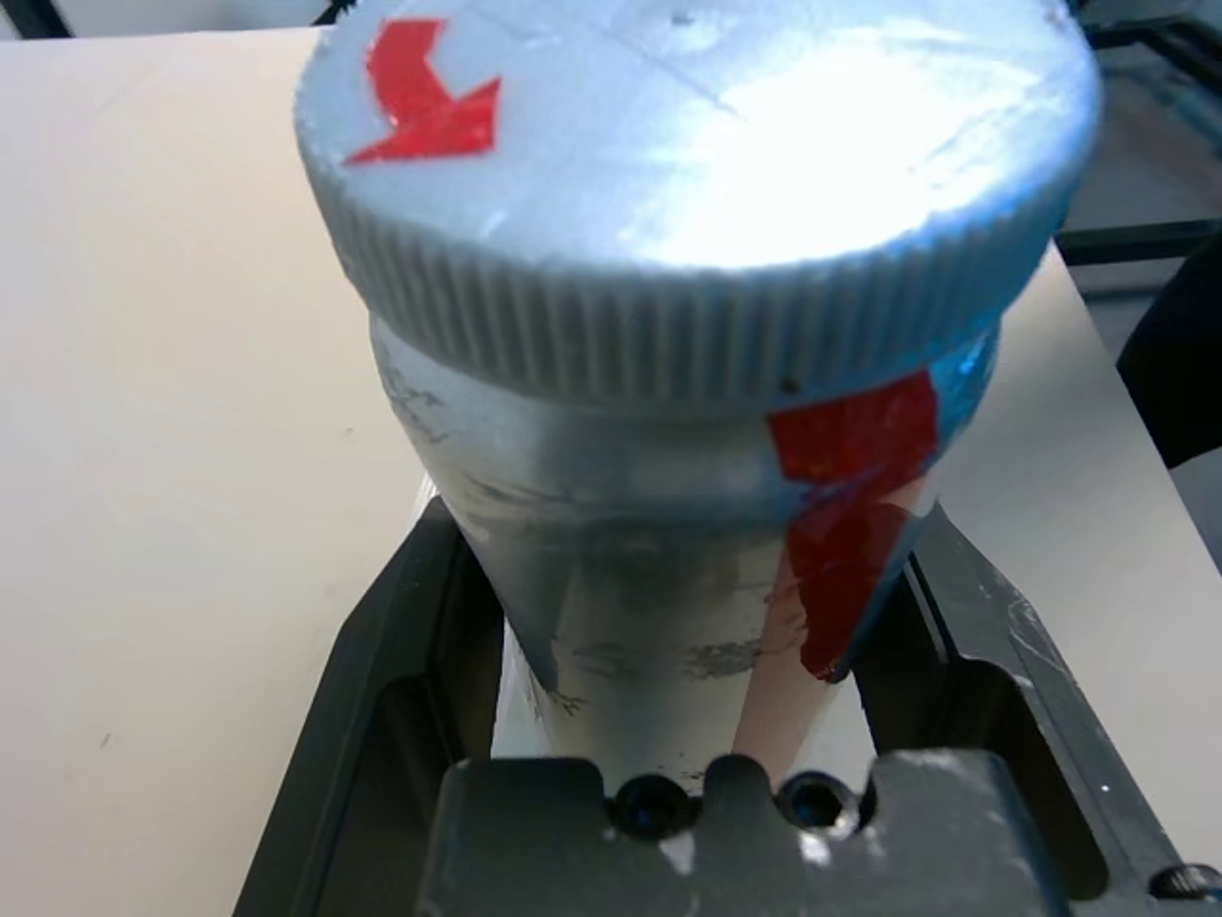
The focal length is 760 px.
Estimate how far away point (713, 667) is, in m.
0.081
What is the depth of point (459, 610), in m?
0.087
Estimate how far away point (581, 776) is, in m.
0.062
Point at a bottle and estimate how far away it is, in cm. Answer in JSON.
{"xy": [684, 258], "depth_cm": 4.4}
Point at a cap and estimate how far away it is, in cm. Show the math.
Position in the image: (604, 201)
Edges: (319, 203), (1066, 203)
Size in the image = 1066 − 319 = 747 px
Actual size ≈ 5.0 cm
Depth = focal length × actual size ÷ size in the image = 760 × 5.0 ÷ 747 = 5.1 cm
